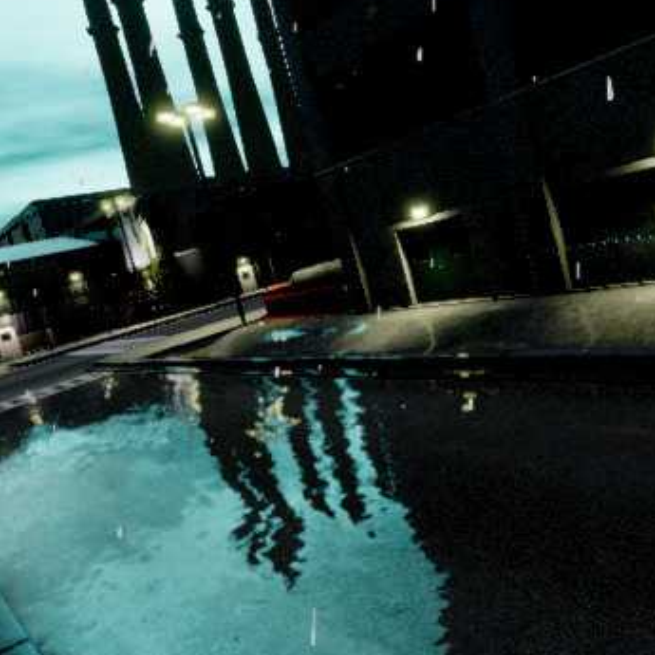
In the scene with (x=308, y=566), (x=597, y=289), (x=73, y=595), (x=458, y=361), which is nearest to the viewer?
(x=308, y=566)

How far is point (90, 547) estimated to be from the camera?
804cm

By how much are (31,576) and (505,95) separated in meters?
13.0

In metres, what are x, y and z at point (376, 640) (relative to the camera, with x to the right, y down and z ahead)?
(0.39, 2.19, 4.51)

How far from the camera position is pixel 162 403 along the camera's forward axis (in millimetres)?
16066

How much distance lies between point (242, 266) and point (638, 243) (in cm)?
4662

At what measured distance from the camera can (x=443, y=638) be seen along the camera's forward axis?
4274 mm

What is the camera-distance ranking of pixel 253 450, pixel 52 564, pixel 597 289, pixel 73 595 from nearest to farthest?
pixel 73 595, pixel 52 564, pixel 253 450, pixel 597 289

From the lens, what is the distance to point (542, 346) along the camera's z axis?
454 inches

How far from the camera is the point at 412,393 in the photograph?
33.7ft

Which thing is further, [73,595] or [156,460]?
[156,460]

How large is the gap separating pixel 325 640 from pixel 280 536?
6.54 ft

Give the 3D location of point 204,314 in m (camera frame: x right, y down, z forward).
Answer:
(-8.84, -1.24, 47.71)

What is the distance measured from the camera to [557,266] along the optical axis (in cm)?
1438

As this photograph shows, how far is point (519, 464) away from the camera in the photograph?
6.44 m

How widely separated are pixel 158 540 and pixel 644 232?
11.3 meters

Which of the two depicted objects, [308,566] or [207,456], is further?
[207,456]

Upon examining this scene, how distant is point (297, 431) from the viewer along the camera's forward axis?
33.3 ft

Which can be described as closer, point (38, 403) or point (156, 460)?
point (156, 460)

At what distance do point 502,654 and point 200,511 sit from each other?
488 centimetres

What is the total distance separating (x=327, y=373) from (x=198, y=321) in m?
28.8

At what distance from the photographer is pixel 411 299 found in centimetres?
1942

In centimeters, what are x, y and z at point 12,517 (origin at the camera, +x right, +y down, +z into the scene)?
(-458, 276, 1028)
